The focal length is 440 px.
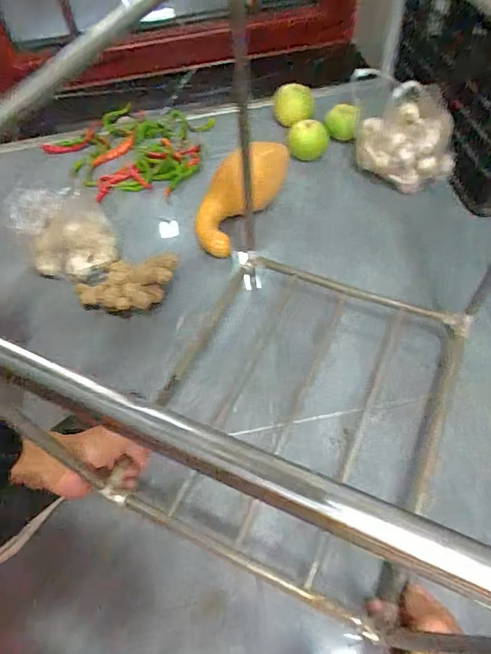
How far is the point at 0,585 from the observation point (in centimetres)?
54.3

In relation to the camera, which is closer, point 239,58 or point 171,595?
point 171,595

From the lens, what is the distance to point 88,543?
1.864ft

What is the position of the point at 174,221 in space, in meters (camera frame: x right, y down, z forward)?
(-0.141, -0.209, 0.877)

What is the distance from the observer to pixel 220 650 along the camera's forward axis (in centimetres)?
49.4

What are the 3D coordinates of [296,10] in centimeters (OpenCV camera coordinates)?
(12.6, -77.8, 108.3)

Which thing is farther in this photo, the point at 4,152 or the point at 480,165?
the point at 4,152

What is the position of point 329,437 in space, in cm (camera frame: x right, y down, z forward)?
(11.5, 15.0, 60.0)

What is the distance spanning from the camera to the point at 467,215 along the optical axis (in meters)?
0.819

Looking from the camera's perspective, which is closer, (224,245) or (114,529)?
(114,529)

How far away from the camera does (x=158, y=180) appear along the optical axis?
95.3 centimetres

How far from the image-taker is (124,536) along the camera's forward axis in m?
0.569

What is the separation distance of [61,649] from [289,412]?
0.390 m

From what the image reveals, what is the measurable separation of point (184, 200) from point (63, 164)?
33.6cm

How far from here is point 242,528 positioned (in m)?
0.536

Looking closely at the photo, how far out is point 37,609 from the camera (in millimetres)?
533

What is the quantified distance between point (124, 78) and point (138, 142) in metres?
0.337

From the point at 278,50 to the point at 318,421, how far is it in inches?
41.96

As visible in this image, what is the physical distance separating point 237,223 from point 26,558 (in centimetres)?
64.5

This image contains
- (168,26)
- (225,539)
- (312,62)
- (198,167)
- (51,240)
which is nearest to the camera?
(225,539)

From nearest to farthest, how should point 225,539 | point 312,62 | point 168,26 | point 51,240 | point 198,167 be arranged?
point 225,539 < point 51,240 < point 198,167 < point 168,26 < point 312,62

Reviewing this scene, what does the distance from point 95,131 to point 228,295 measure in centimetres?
60.2

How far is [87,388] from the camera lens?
15.5cm
